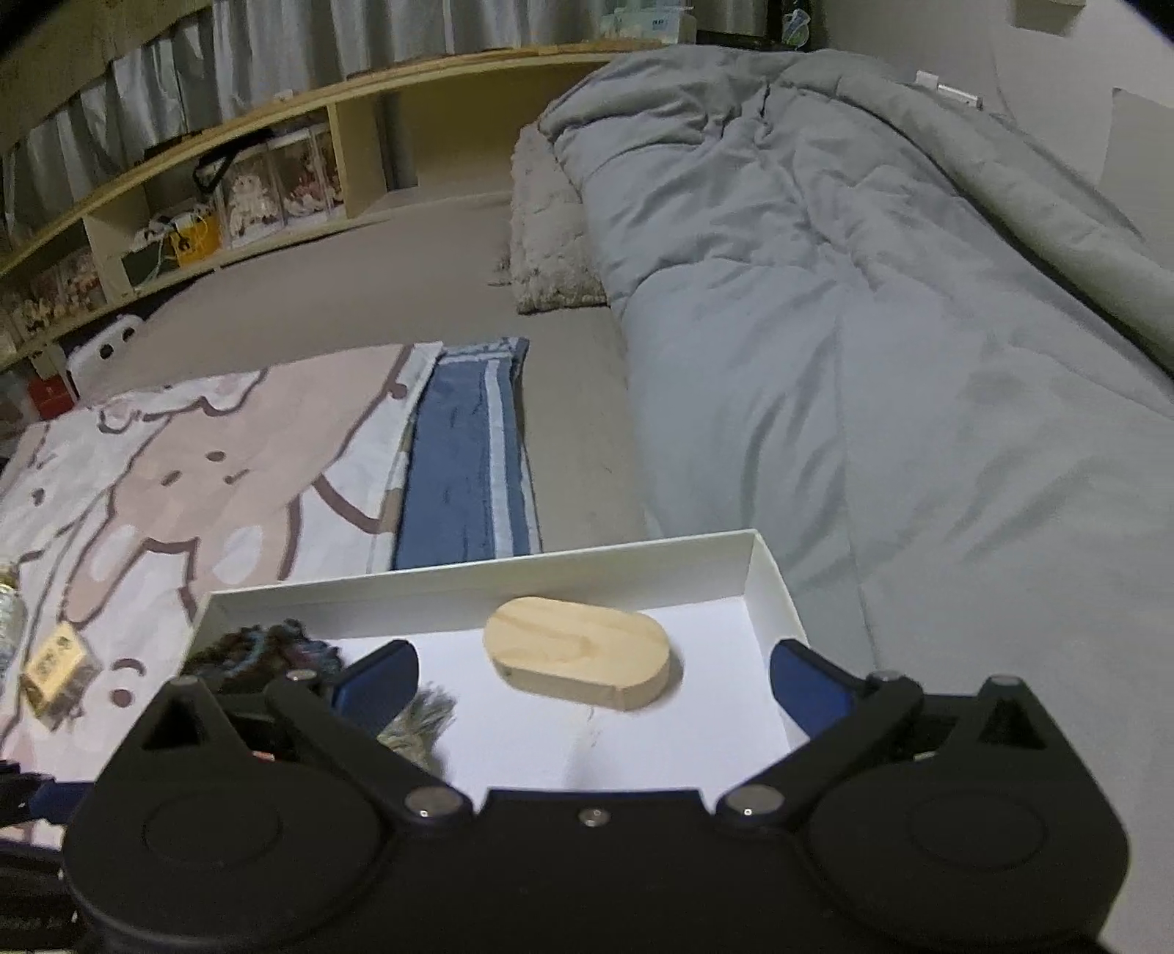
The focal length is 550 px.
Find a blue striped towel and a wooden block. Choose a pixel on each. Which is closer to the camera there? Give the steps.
Blue striped towel: at (469, 456), depth ≈ 40.1 cm
Wooden block: at (580, 653), depth ≈ 25.1 cm
Comparison: 25.1 < 40.1
Closer: wooden block
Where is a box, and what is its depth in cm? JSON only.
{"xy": [770, 580], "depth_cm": 25.0}
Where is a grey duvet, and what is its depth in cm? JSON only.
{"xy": [880, 331], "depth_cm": 27.1}
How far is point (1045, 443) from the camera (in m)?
0.173
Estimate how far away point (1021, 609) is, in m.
0.145
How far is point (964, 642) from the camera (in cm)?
15.8
